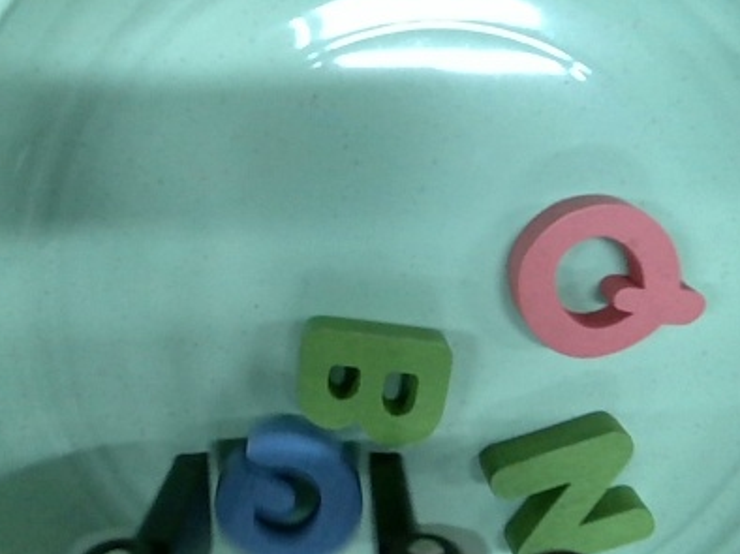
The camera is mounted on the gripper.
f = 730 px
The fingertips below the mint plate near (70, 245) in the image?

Yes.

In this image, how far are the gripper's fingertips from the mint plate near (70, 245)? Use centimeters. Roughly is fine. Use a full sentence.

The gap between the jaw tips and the mint plate near (70, 245) is about 7 cm.

